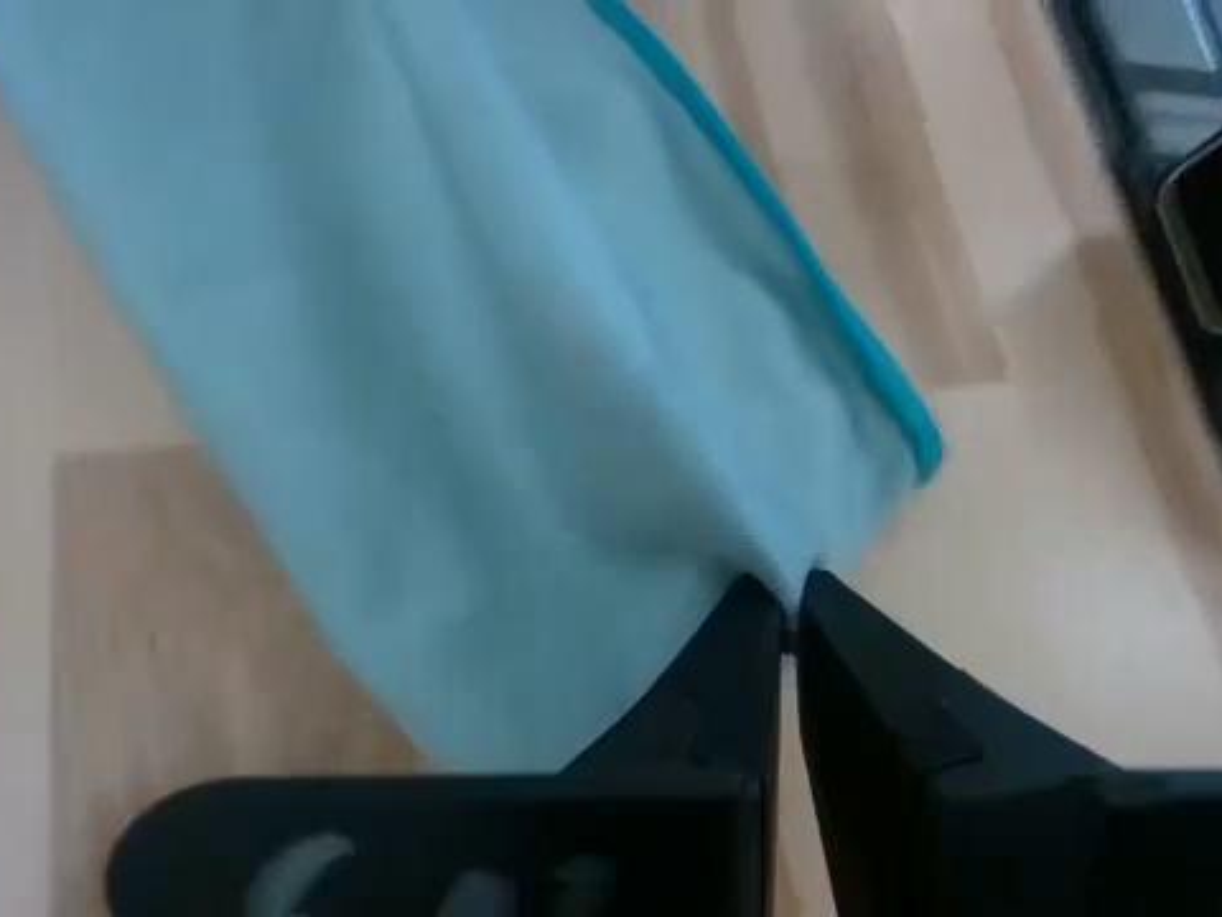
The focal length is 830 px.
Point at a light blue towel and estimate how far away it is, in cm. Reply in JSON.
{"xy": [548, 396], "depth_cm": 13.1}
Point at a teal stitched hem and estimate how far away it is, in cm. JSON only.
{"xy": [882, 370], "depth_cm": 16.6}
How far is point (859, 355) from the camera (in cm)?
16.7
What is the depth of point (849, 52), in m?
0.202
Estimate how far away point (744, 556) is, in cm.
12.2
